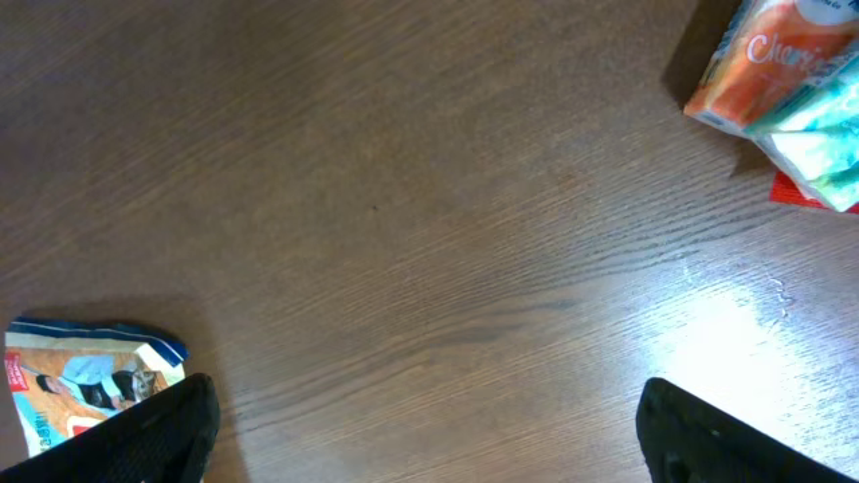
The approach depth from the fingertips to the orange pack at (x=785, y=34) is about 152 millimeters.
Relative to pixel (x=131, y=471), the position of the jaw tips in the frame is higher.
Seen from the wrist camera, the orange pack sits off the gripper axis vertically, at 75 millimeters up.
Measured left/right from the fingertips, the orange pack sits 167 millimeters to the right.
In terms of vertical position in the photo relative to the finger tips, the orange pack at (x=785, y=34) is further up.
